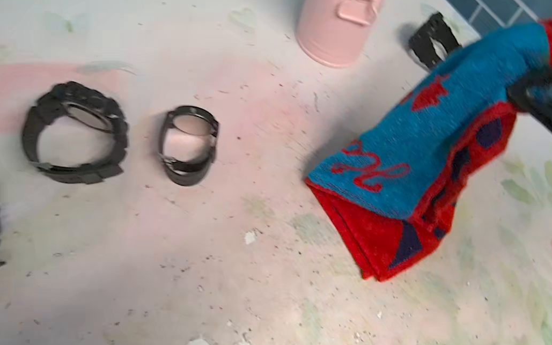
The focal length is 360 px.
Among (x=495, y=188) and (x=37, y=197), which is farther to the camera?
(x=495, y=188)

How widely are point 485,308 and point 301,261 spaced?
0.199m

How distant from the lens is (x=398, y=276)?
0.337 m

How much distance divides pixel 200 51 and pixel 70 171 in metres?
0.193

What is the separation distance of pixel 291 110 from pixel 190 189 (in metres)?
0.146

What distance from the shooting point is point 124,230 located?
305 mm

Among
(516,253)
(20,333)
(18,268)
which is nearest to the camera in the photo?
(20,333)

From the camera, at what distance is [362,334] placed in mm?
300

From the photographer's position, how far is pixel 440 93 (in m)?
0.263

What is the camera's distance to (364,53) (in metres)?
0.501

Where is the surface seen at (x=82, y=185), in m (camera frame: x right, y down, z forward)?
(-0.157, 0.012, 0.317)

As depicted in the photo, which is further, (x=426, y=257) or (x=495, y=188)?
(x=495, y=188)

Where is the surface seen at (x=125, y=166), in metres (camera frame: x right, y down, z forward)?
(-0.130, -0.003, 0.335)

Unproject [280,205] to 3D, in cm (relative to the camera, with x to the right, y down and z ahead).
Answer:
(0.6, 3.2, 34.9)

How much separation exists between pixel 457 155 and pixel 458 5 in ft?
1.771

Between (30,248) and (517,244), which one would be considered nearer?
(30,248)

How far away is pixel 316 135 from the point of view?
404mm

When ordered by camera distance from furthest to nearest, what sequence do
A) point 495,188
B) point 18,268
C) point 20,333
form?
point 495,188, point 18,268, point 20,333

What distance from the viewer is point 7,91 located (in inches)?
13.77

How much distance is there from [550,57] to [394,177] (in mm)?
138

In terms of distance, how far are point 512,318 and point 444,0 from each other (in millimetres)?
525

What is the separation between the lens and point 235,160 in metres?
0.364

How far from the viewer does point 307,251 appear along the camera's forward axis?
0.330 metres
